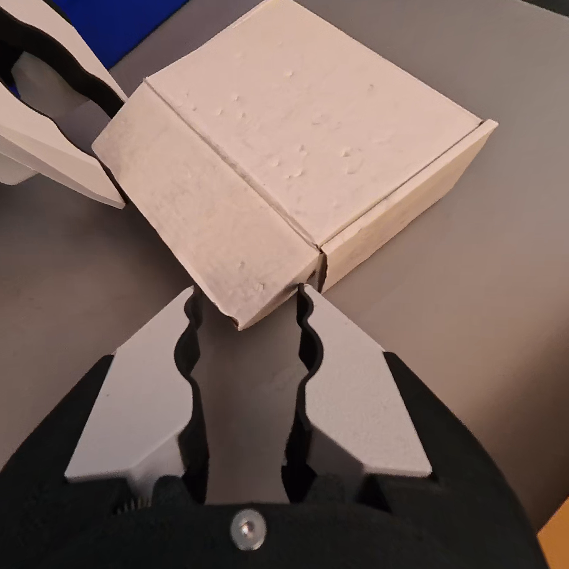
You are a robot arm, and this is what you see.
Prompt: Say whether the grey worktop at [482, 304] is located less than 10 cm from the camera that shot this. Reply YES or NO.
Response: NO

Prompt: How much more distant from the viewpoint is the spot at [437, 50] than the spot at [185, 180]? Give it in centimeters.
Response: around 10.0 cm

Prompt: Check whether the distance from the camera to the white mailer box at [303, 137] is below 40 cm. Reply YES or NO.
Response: YES

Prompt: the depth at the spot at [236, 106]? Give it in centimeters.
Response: around 17.1 cm

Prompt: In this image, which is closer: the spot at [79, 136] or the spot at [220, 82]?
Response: the spot at [220, 82]

